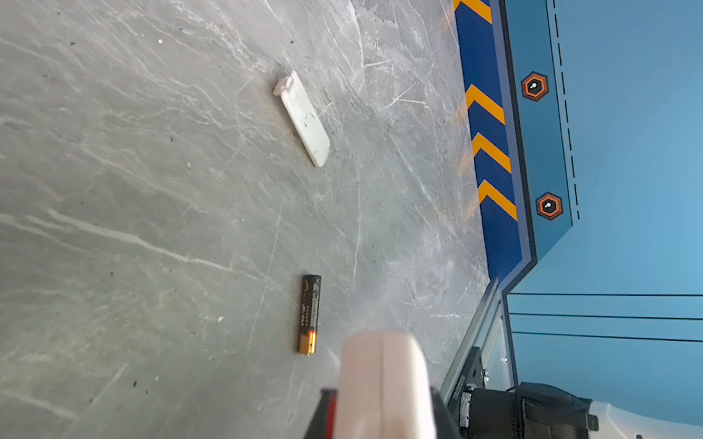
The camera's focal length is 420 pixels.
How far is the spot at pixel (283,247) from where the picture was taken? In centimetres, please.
25.1

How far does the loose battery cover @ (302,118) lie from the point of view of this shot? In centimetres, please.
25.9

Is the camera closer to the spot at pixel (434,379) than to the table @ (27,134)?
No

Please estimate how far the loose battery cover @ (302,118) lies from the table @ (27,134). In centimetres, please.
14.2

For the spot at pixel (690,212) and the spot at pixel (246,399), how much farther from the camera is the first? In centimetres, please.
38.9

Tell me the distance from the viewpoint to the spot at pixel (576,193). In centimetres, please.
68.4

